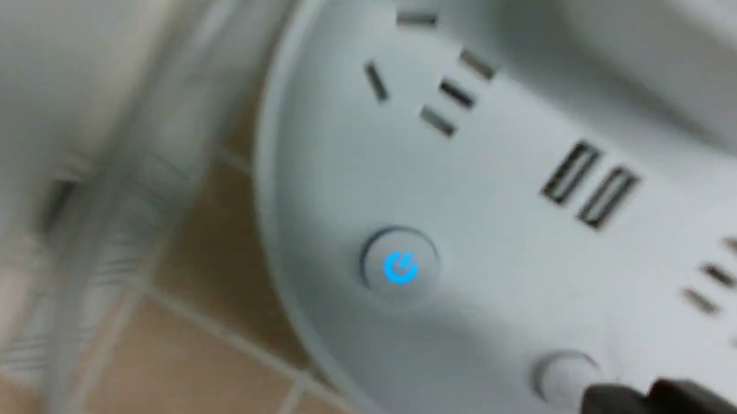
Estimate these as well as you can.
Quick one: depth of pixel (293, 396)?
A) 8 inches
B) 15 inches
A
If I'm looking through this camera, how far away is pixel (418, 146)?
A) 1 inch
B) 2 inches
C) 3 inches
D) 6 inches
D
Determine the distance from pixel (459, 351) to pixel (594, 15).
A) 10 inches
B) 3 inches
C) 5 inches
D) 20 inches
B
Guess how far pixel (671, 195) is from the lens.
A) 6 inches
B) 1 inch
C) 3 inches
A
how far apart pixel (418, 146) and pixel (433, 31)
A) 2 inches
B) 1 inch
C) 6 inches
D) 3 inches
B
